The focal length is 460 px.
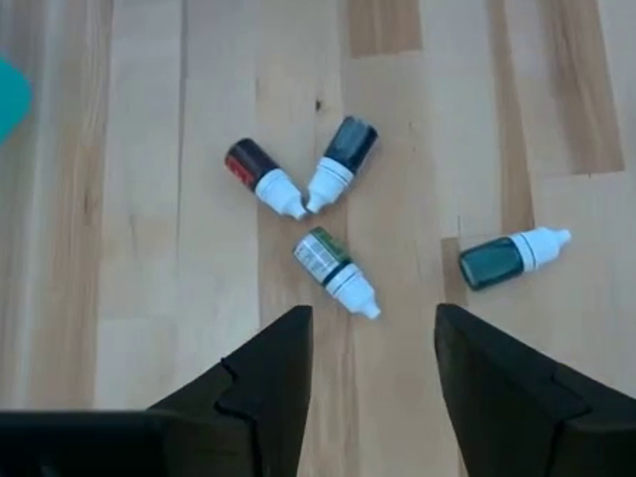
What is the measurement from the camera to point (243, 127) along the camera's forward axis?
249 millimetres

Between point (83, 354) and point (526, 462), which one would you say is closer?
point (526, 462)

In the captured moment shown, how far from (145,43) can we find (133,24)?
1.5 centimetres

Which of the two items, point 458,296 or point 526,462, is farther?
point 458,296

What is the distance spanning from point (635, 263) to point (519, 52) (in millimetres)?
117

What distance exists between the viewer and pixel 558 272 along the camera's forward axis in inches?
8.15

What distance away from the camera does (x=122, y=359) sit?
0.776 ft

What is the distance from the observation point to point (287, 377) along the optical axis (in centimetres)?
7.7

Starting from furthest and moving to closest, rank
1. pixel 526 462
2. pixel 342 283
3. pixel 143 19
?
pixel 143 19 → pixel 342 283 → pixel 526 462

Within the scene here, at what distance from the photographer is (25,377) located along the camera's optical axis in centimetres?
24.4

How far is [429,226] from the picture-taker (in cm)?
22.1

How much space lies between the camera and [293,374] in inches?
3.17

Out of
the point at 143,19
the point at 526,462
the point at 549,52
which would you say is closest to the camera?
the point at 526,462

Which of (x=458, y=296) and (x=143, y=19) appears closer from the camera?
(x=458, y=296)

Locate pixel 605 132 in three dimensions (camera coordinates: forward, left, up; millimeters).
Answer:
(215, -137, 51)

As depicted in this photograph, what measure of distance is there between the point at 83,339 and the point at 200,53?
167 millimetres

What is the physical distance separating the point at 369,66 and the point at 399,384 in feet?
0.529

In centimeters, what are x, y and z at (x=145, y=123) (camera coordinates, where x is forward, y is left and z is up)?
(26.1, 9.6, 6.4)

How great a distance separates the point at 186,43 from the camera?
0.872 ft

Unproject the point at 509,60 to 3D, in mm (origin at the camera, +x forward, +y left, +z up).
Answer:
(230, -97, 90)

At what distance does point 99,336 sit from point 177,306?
45mm

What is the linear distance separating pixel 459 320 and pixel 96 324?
209 millimetres

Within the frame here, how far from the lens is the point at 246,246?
9.29 inches
